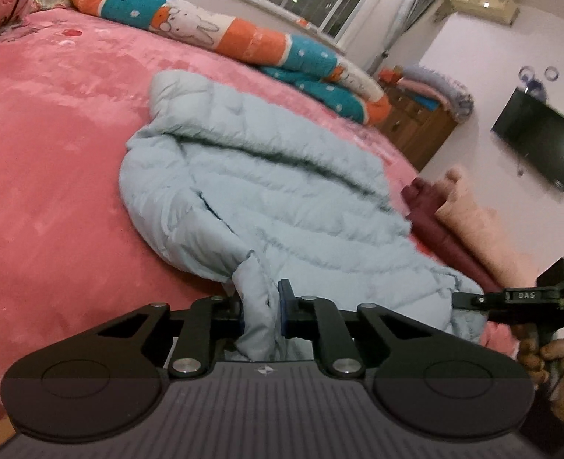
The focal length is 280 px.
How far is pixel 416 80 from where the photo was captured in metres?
1.637

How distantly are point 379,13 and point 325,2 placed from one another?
0.507m

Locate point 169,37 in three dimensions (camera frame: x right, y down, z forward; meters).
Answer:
(-0.380, -0.653, 0.702)

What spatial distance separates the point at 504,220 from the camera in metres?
1.215

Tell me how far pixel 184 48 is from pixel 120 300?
0.804 m

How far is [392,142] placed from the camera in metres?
1.862

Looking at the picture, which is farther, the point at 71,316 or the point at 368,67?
the point at 368,67

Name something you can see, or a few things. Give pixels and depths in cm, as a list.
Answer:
- jacket [269,192]: 25.6 cm

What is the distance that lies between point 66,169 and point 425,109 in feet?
6.689

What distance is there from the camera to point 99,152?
21.6cm

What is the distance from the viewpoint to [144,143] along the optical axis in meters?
0.233

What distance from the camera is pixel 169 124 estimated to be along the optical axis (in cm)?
24.9

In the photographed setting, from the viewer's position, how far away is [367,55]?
209.9 centimetres

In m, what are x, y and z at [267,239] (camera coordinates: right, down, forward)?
(-0.011, 0.007, 0.200)

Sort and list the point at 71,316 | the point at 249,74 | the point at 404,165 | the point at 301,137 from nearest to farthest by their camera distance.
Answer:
the point at 71,316
the point at 301,137
the point at 249,74
the point at 404,165

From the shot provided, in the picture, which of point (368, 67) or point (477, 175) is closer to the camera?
point (477, 175)

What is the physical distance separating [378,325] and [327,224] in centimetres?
19.2

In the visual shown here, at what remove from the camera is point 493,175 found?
51.77 inches
